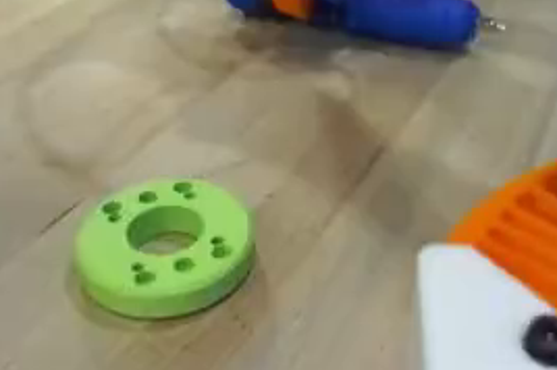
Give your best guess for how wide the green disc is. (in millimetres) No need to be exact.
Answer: The width of the green disc is 86 mm.
